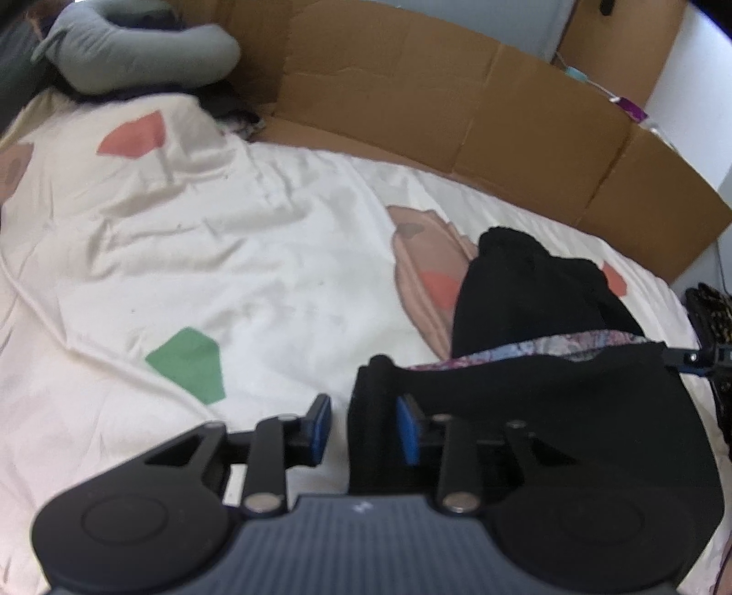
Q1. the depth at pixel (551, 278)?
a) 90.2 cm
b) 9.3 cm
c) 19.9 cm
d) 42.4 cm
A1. c

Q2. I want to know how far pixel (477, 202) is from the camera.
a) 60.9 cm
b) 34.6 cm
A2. b

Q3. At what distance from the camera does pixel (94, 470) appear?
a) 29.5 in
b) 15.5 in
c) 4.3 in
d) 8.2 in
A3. c

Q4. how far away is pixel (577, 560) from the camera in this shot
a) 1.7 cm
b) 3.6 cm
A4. b

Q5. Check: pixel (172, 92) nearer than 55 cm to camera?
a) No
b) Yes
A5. b

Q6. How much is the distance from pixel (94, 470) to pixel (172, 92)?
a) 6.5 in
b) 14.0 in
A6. b

